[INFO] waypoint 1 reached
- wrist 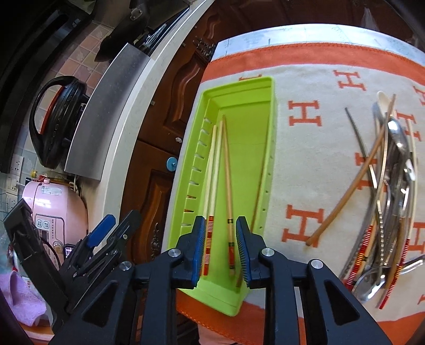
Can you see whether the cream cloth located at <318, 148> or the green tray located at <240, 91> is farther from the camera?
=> the green tray
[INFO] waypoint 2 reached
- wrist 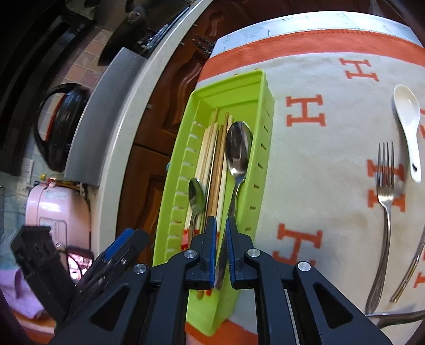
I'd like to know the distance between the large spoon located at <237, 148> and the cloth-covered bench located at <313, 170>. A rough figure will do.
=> 8cm
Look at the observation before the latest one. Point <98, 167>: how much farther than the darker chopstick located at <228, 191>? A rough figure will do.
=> 5cm
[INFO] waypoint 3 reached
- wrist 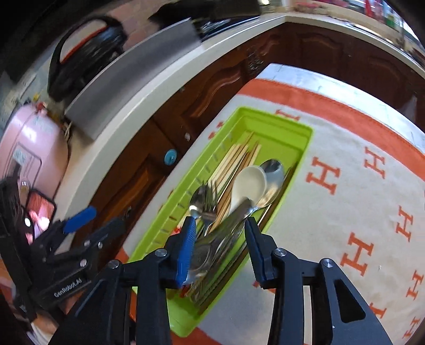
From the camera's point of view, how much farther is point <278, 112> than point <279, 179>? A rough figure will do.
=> 8cm
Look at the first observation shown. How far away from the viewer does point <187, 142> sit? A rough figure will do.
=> 22cm
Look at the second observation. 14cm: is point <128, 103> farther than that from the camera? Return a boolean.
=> true
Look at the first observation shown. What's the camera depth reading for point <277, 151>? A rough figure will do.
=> 20cm
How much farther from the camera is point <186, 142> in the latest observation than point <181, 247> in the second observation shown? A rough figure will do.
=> 22cm
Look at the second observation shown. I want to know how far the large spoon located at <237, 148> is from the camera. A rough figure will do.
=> 17cm
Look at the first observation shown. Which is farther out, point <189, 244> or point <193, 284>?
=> point <189, 244>
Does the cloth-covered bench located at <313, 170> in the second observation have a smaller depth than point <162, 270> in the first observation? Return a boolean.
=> false
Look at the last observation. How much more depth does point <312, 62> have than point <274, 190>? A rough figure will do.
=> 38cm
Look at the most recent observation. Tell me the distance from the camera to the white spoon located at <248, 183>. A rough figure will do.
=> 23cm
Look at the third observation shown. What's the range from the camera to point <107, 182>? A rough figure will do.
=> 29cm
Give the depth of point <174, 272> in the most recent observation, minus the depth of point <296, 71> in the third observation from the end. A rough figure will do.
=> -14cm
